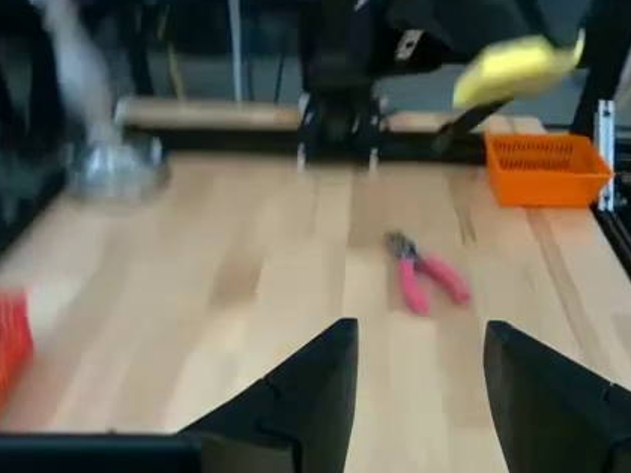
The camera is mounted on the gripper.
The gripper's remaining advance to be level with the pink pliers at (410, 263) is 16.5 in.
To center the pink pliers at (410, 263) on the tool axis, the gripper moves 1.2 in right and 5.5 in down.
